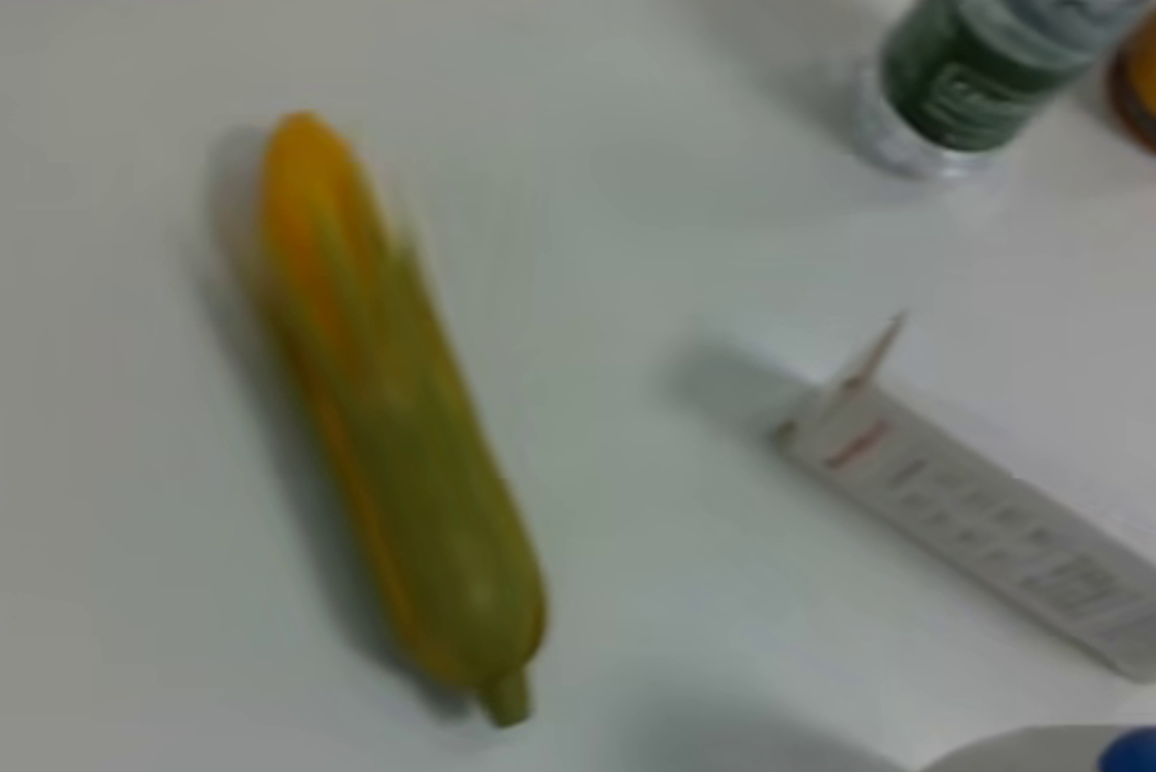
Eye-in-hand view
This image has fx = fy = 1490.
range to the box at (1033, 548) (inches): 17.5
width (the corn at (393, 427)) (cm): 4.5
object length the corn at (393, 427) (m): 0.182
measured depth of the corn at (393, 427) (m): 0.392
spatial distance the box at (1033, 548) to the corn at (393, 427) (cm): 19.4
